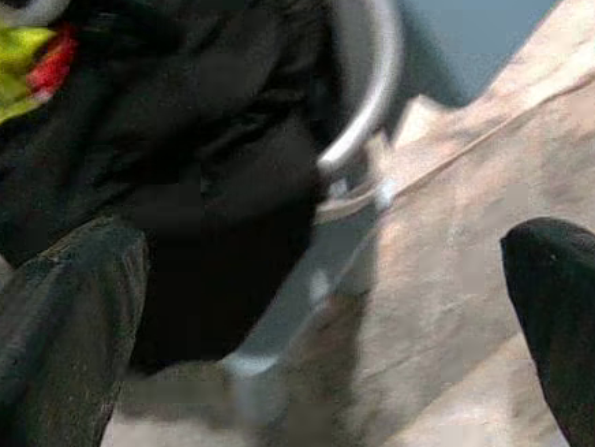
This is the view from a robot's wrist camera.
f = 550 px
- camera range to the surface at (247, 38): 40.8 cm
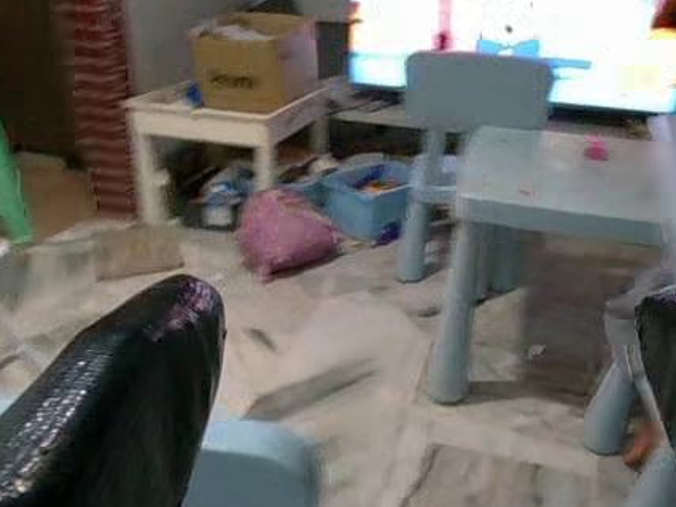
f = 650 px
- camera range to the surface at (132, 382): 7.1 cm
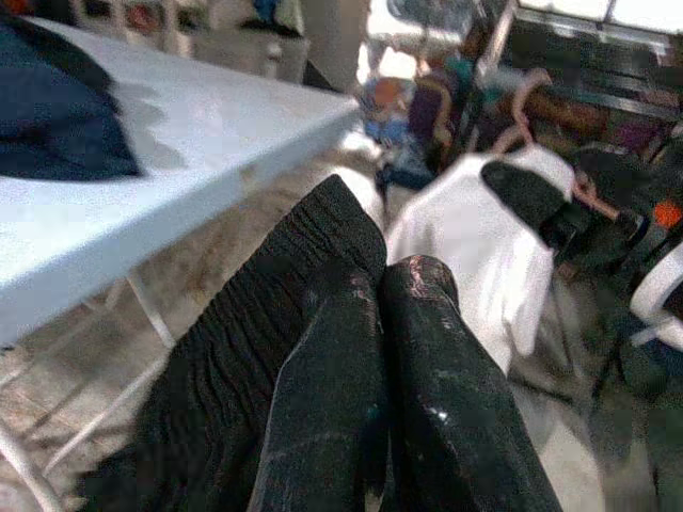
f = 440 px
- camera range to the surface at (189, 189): 37.2 cm
